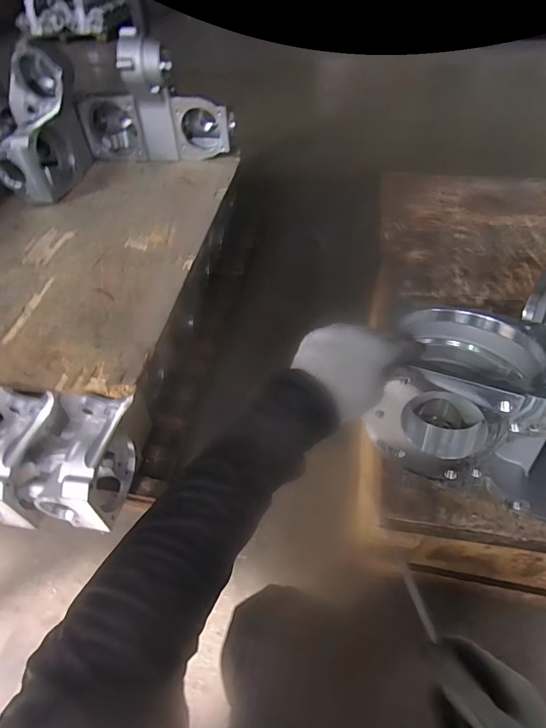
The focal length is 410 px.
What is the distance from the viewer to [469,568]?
773 millimetres

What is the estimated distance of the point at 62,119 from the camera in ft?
3.791

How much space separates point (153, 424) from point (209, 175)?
0.751 m

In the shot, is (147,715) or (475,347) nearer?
(147,715)

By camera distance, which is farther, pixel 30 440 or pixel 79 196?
pixel 79 196

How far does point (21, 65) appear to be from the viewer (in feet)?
3.457

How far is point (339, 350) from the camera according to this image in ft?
1.206

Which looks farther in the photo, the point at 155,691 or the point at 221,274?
the point at 221,274

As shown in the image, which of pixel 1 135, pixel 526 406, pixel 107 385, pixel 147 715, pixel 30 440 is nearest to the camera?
pixel 147 715

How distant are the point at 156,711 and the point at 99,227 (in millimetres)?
1086

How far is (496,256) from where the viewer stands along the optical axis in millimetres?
847

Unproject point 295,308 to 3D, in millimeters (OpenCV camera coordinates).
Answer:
(87, -218, 1611)

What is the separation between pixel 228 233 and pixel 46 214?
25.49 inches

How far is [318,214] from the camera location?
71.34 inches

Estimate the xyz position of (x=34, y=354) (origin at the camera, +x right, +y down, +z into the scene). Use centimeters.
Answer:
(-45.1, -1.8, 76.9)

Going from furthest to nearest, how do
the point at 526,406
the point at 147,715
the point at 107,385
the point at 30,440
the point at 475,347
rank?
1. the point at 30,440
2. the point at 107,385
3. the point at 475,347
4. the point at 526,406
5. the point at 147,715

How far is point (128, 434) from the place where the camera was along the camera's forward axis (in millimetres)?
951

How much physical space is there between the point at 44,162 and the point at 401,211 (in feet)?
3.389

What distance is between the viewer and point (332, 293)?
1.647 metres

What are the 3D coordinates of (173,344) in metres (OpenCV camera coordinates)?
(-0.278, -0.056, 1.139)

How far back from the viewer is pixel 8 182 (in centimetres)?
110.2

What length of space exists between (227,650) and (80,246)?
2.991 feet

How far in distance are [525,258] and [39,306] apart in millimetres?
1009
